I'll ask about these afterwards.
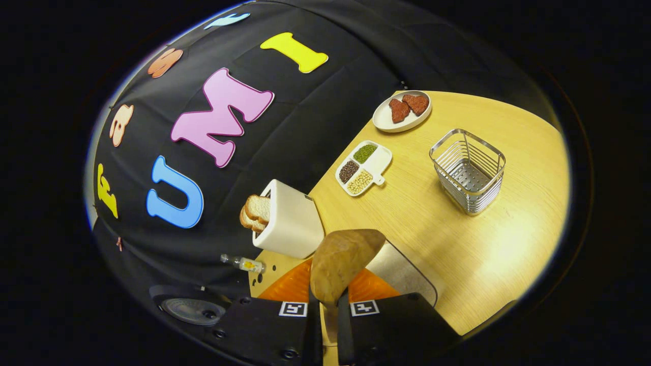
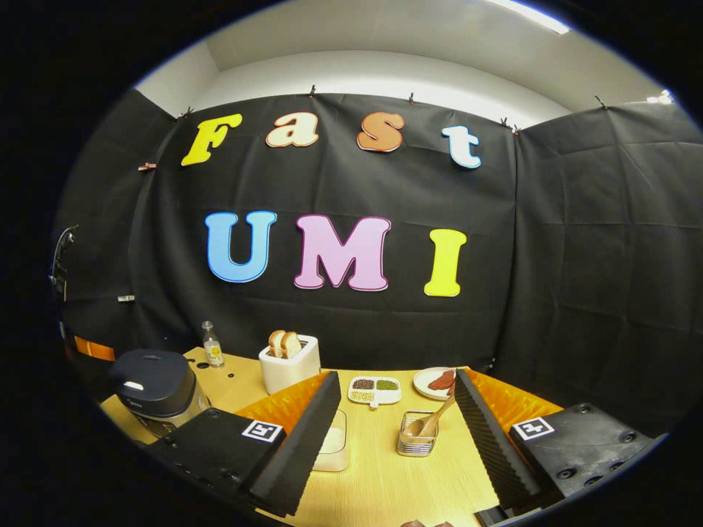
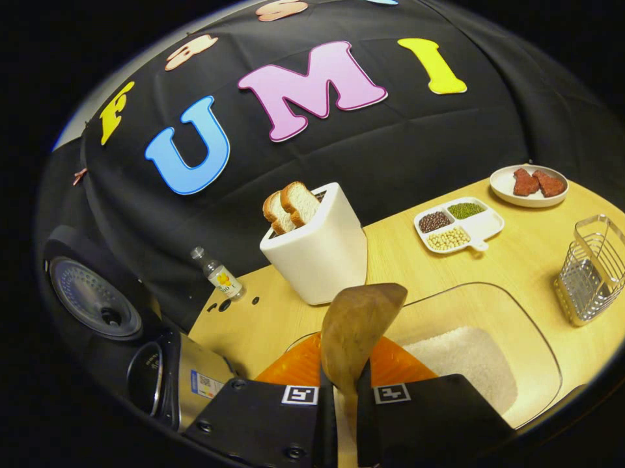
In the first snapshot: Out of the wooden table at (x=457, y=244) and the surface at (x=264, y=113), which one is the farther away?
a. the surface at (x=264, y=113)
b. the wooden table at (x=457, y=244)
a
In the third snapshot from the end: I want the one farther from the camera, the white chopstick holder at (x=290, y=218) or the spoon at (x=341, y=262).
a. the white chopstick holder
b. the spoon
a
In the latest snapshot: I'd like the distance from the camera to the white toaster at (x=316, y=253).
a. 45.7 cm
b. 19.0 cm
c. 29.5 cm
c
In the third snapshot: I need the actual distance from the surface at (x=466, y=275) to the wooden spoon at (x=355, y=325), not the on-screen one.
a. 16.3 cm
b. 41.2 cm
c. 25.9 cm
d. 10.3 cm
c
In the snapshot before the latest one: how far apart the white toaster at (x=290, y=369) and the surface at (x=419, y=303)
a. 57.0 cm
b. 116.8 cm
a
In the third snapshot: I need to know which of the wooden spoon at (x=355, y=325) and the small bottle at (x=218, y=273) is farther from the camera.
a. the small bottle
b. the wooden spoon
a
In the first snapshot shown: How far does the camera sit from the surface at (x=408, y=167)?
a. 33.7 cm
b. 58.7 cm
a
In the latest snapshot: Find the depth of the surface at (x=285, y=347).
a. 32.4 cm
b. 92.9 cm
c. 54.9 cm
a
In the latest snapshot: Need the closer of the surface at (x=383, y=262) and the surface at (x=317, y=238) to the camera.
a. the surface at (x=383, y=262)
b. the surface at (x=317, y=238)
b
